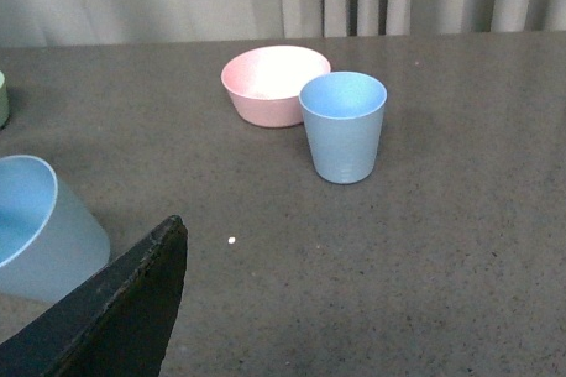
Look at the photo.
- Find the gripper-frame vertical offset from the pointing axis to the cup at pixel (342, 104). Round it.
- down 6 in
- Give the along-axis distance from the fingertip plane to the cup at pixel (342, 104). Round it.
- 13 in
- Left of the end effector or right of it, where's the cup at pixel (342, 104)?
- left
